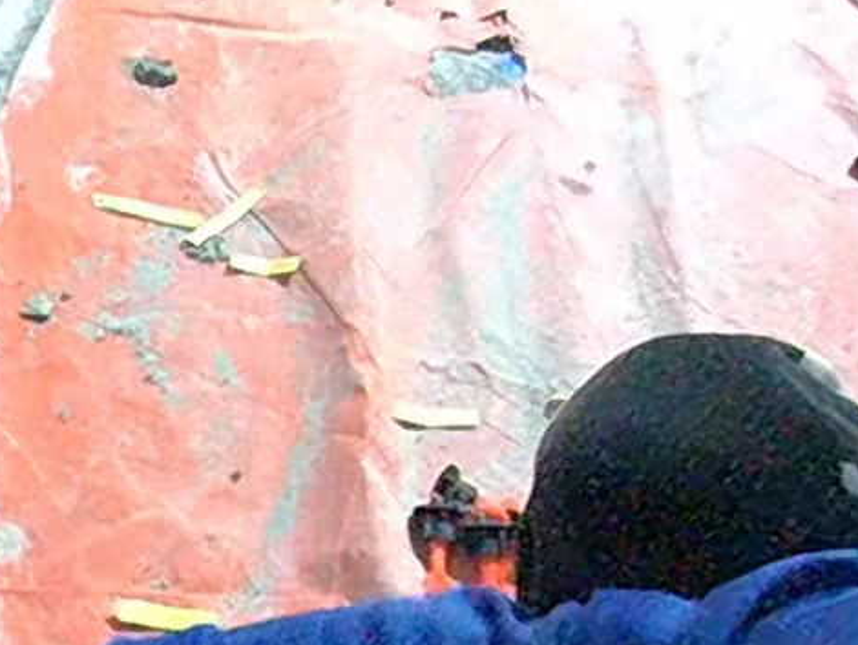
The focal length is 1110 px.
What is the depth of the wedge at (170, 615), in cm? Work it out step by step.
Edges: (110, 609), (215, 624)
Real size ≈ 6.3 cm
Apparent size = √((215 - 110)² + (624 - 609)²) = 106 px
Depth = focal length × real size / apparent size = 1110 × 6.3 / 106 = 66.0 cm
